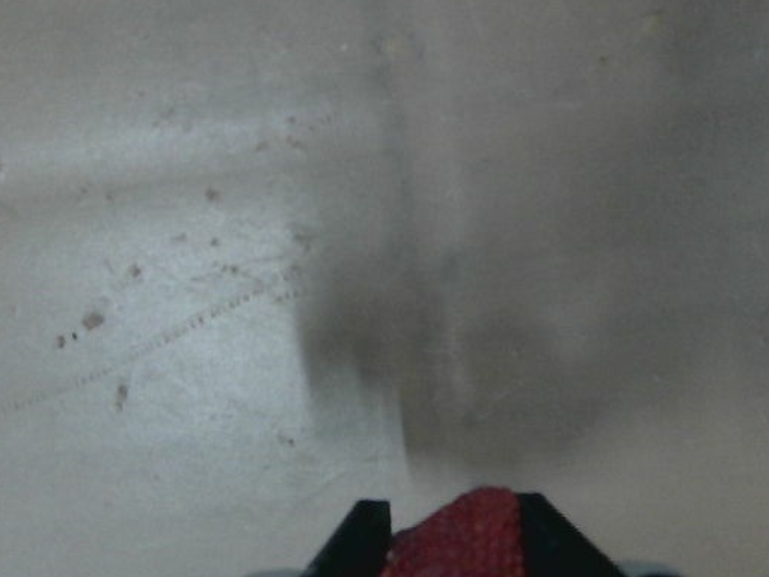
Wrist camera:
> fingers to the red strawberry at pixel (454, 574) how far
about 1.6in
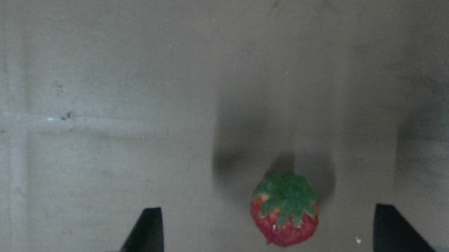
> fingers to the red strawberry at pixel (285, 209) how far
about 0.6in
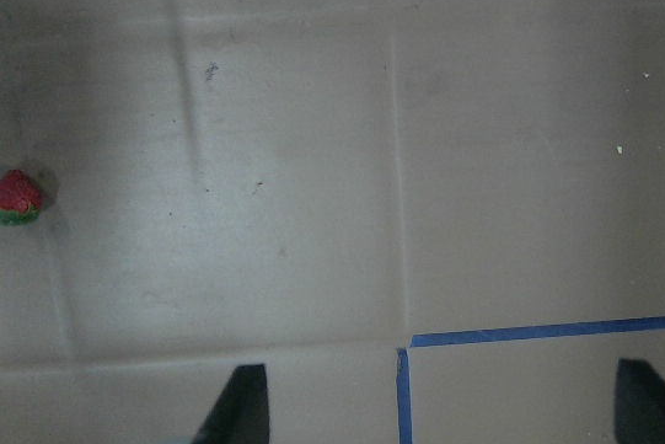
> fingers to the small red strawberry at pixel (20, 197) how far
about 13.3in
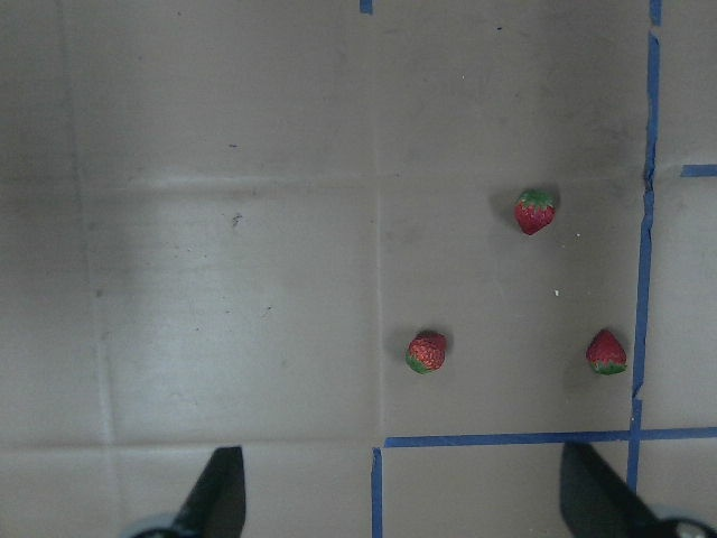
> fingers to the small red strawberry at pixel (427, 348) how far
about 10.3in
